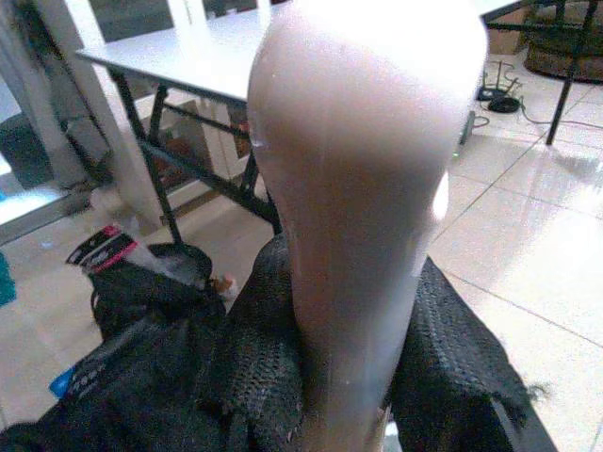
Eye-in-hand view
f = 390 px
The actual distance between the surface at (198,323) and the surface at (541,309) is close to 81.2cm.
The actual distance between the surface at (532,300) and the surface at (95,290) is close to 102.8cm.
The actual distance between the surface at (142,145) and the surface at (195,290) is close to 38.4cm.
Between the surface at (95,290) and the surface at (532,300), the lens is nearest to the surface at (95,290).
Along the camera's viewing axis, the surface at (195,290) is 86.5cm out.
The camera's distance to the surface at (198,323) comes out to 80.2cm.
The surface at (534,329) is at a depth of 90.2cm.
